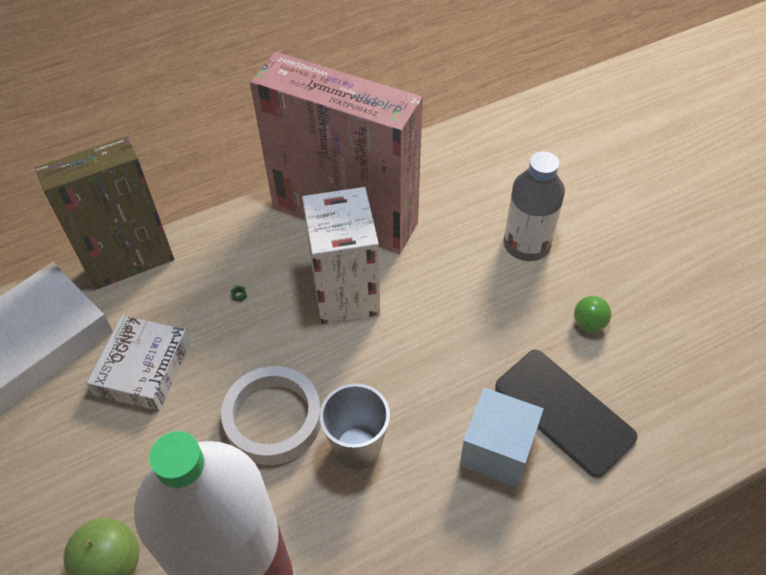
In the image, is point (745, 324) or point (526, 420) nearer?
point (526, 420)

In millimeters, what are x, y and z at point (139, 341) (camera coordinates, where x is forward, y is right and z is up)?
(867, -257, -56)

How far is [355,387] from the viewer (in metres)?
0.781

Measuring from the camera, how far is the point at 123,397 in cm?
84.4

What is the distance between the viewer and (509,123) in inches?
42.78

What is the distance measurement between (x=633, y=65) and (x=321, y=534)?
0.776m

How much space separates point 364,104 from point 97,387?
0.395 m

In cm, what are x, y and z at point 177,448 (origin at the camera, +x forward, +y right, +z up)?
(49.2, -12.3, -9.6)

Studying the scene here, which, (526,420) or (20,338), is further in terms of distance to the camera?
(20,338)

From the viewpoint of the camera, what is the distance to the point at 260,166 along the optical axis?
2099 millimetres

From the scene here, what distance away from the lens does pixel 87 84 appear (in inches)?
89.91

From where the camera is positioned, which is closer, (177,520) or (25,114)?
(177,520)

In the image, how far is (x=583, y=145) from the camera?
1062mm

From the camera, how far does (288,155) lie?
2.983 ft

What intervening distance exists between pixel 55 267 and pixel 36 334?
0.285ft

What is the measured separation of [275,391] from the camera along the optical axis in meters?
0.863

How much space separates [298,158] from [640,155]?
448 mm
